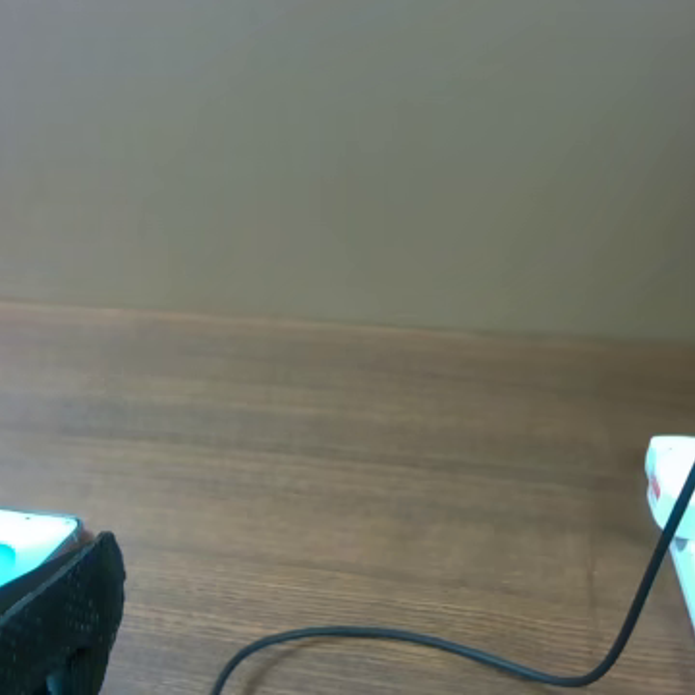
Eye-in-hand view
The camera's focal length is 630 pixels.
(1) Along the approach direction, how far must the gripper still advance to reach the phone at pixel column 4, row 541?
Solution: Approximately 19.3 cm
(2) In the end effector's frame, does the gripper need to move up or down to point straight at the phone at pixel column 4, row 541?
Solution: Down
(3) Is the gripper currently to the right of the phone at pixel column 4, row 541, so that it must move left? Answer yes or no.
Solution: Yes
